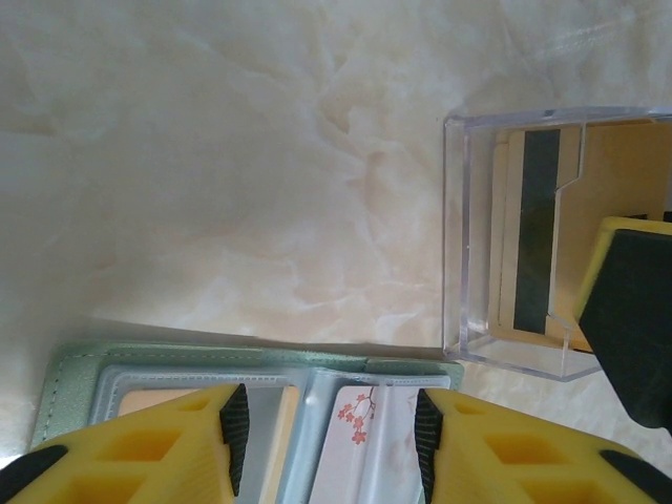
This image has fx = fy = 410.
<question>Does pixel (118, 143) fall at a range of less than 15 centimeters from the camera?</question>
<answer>yes</answer>
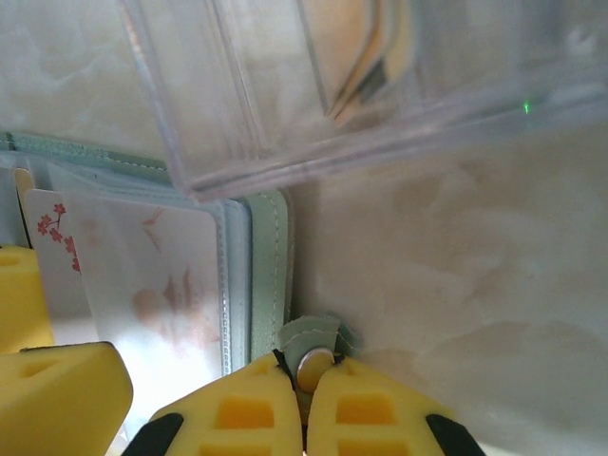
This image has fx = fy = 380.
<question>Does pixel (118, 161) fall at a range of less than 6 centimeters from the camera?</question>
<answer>no</answer>
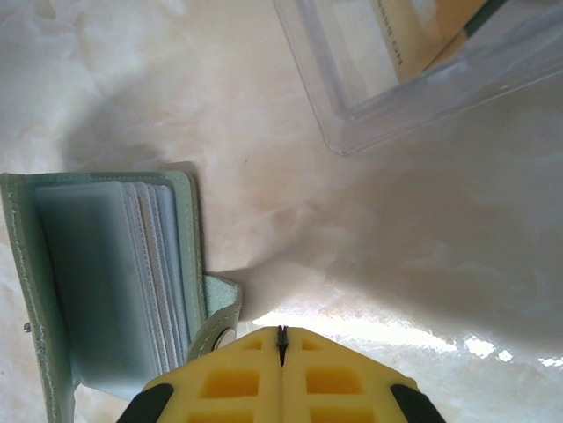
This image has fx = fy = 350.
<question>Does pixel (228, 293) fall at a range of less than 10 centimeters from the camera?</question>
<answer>no</answer>
